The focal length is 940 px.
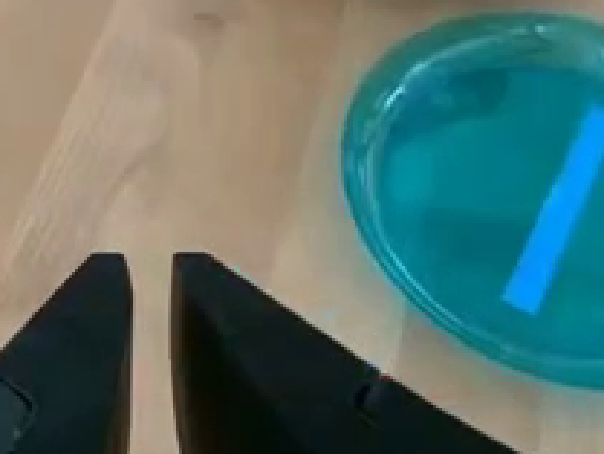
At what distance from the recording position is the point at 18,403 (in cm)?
6.7

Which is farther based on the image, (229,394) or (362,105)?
(362,105)

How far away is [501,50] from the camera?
40.8 centimetres

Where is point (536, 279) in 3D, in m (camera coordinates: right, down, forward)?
(0.078, 0.017, 0.361)

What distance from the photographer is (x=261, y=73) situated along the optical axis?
387 mm

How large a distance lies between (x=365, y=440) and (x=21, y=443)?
0.02 meters

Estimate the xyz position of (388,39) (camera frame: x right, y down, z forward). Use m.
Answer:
(0.034, -0.078, 0.405)

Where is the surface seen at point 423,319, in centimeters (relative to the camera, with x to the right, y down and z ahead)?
(3.9, 3.1, 34.6)

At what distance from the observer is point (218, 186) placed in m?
0.36

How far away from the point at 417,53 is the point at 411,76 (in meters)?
0.01

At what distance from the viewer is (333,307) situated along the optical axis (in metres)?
0.34

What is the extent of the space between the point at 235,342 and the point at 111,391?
0.050ft

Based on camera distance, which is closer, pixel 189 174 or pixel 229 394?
pixel 229 394

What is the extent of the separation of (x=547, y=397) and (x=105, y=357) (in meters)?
0.28

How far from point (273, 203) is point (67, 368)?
285 mm

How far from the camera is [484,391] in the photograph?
0.34 metres

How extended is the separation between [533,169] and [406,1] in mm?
91

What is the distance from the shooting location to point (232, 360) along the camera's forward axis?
0.273 feet

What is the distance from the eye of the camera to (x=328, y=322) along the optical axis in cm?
33.9

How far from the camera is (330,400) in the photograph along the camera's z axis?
74 mm
